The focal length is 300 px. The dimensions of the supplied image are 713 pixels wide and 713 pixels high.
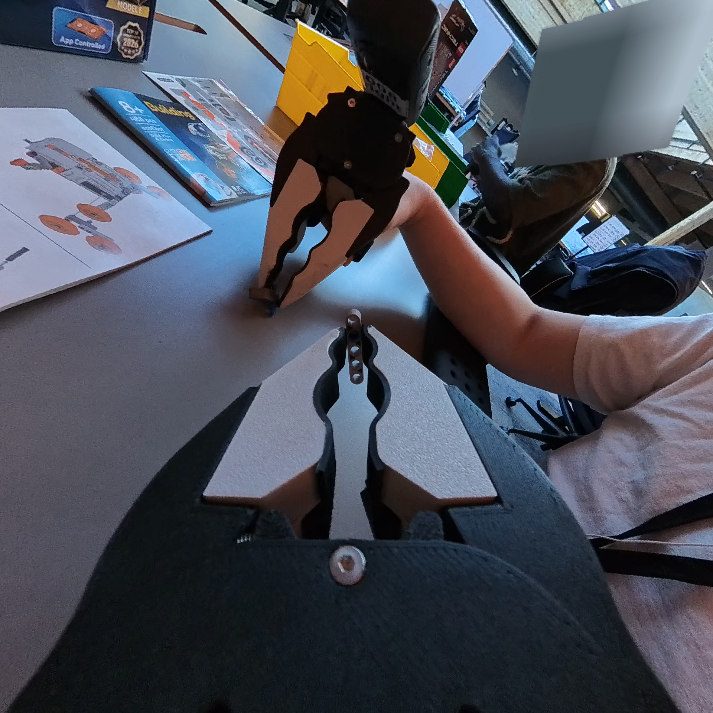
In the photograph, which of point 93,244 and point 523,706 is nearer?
point 523,706

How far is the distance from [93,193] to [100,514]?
0.651 ft

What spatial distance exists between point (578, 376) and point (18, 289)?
0.469 meters

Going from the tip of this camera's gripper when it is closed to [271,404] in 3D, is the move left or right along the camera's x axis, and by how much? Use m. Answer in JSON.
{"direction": "left", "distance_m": 0.025}

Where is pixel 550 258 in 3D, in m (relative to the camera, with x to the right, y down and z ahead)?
(0.744, -0.377, 1.148)

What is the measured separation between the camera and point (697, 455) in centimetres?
23.6

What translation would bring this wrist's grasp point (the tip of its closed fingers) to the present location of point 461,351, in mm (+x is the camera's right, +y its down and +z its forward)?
(128, 8, 212)

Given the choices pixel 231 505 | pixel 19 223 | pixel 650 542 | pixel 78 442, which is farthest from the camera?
pixel 650 542

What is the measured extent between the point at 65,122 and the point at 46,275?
5.87 inches

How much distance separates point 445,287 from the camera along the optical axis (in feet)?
1.178

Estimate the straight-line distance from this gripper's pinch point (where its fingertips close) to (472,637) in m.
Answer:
0.124

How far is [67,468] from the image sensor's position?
0.406ft

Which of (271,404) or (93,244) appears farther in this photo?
(93,244)

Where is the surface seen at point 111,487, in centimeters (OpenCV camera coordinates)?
(-10.5, 5.6, 12.8)

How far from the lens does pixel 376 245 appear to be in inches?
17.06

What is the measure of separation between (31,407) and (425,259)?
0.341 metres

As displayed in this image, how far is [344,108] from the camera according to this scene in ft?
0.700

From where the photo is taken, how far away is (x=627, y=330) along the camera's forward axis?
0.323 meters

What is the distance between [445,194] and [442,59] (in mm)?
648

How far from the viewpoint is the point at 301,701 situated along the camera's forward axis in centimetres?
3.8

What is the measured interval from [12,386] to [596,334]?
18.40 inches

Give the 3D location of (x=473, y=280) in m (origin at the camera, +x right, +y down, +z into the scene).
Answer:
(0.135, -0.088, 0.347)

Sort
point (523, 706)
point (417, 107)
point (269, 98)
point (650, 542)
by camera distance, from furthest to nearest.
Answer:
point (269, 98), point (650, 542), point (417, 107), point (523, 706)

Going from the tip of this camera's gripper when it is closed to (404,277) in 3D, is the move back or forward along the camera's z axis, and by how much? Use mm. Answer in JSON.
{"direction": "forward", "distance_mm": 281}

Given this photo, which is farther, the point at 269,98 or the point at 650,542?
the point at 269,98

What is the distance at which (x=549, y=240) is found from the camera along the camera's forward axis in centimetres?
98.0

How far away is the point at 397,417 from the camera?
0.084 metres
